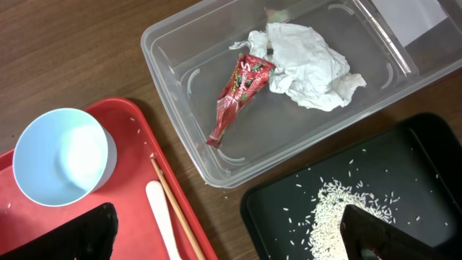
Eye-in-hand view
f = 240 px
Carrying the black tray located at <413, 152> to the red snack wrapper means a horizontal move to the left in the frame.
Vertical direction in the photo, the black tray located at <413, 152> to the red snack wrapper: up.
